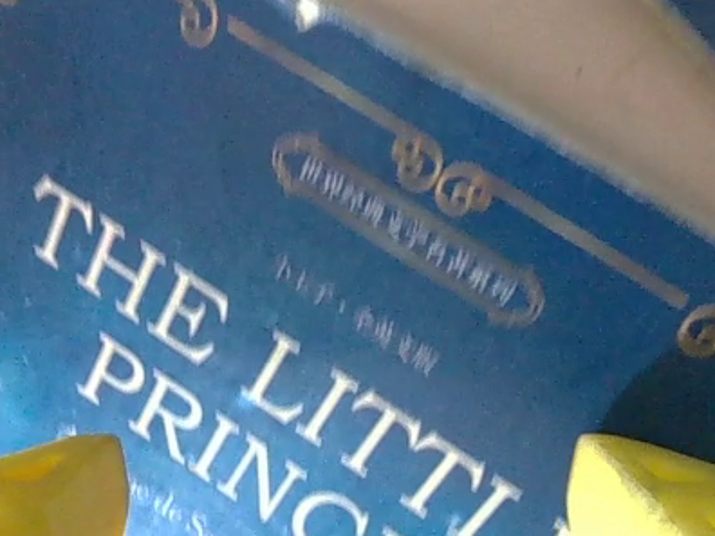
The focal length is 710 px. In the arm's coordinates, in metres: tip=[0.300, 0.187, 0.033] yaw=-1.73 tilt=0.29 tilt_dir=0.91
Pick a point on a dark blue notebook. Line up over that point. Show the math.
Dark blue notebook: at (201, 228)
Spot straight below the gripper: (365, 432)
Offset right in the picture ≈ -0.025 m
Offset up in the picture ≈ 0.028 m
Picture right, in the arm's axes = (cos(yaw), sin(yaw)) = (cos(-1.73), sin(-1.73)) = (-0.159, -0.987)
Picture up, in the arm's axes = (-sin(yaw), cos(yaw)) = (0.987, -0.159)
Move = offset right × picture right + offset up × picture up = -0.025 × (-0.159, -0.987) + 0.028 × (0.987, -0.159) = (0.032, 0.020) m
New position = tip + move = (0.300, 0.187) + (0.032, 0.020) = (0.332, 0.207) m
Length of the move = √(0.032² + 0.020²) = 0.038 m
Lined up already (within 0.02 m)? 0.038 ≥ 0.02, so no
